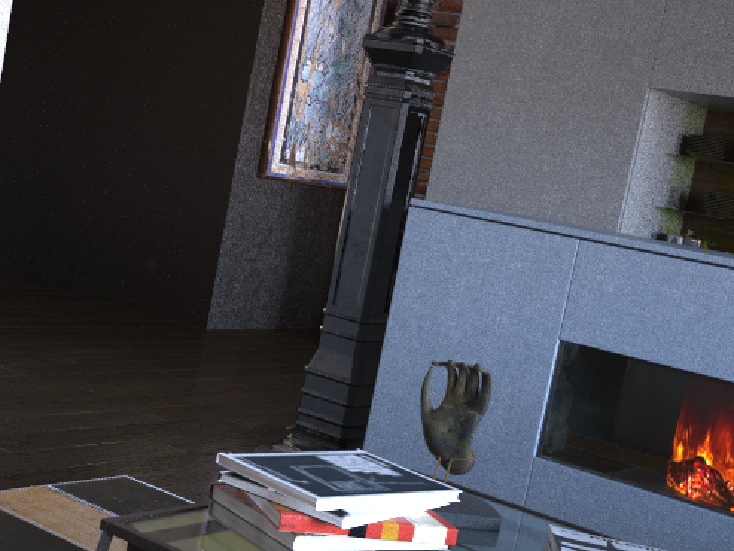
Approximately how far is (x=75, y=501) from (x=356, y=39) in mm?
4151

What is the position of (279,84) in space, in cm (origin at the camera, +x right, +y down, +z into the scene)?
(-42, -92, 634)

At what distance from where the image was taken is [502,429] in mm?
3352

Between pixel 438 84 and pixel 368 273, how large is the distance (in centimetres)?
334

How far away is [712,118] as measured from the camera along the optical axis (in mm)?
6188

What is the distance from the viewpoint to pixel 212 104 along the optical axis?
6338 mm

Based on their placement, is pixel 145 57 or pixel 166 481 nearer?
pixel 166 481

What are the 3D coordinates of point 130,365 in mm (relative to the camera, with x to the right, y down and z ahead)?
(-903, 344, 4977)

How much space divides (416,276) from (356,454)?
1.67m

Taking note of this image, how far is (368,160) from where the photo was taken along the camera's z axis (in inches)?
150

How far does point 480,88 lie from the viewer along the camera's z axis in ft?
19.8

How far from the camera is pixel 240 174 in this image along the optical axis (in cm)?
629

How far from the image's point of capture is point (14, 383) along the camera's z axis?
425cm

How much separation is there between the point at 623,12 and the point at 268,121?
1.72 metres

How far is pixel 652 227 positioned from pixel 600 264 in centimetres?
282

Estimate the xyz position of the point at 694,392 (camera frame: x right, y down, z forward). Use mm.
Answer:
(746, 269, 3118)

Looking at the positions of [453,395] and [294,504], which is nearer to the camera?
[294,504]

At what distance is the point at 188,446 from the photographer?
387cm

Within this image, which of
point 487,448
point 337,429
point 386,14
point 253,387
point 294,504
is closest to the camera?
point 294,504

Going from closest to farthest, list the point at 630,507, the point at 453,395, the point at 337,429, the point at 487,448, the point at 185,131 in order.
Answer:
the point at 453,395 → the point at 630,507 → the point at 487,448 → the point at 337,429 → the point at 185,131

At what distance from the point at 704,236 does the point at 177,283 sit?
2466 millimetres

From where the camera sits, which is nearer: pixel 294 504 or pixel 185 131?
pixel 294 504

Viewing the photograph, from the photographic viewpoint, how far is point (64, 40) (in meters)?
6.89
